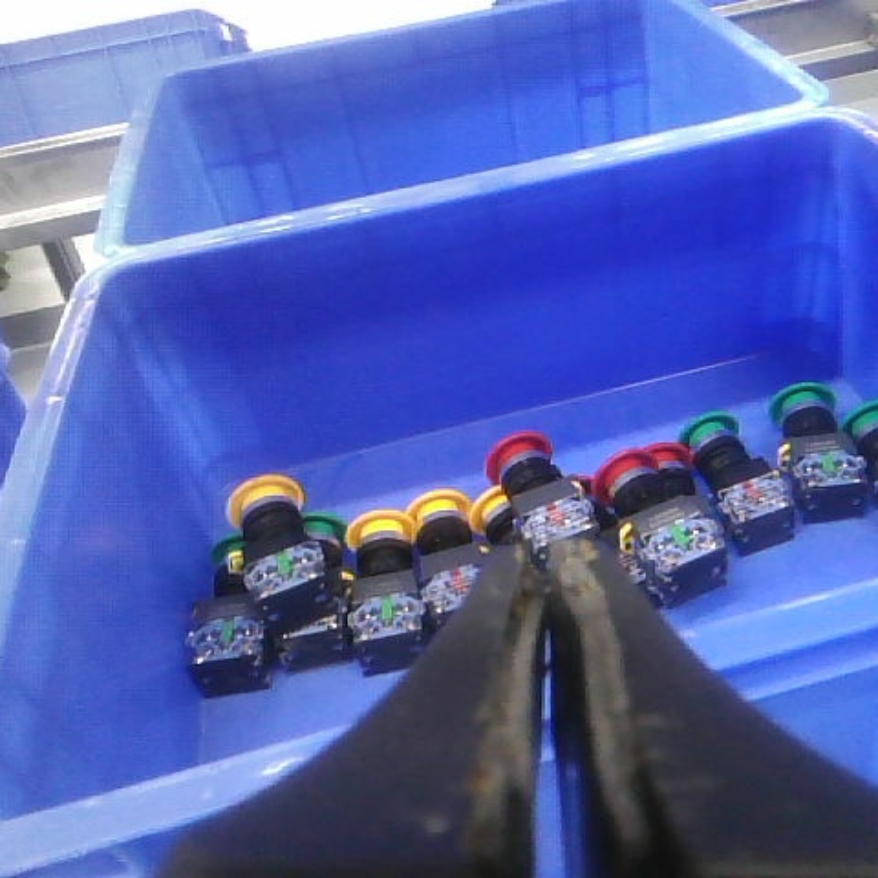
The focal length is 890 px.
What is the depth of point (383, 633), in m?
0.425
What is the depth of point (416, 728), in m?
0.073
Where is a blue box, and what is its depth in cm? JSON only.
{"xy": [75, 81], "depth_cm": 134.3}
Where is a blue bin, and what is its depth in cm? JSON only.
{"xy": [308, 127], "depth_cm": 75.5}
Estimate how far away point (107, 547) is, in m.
0.374
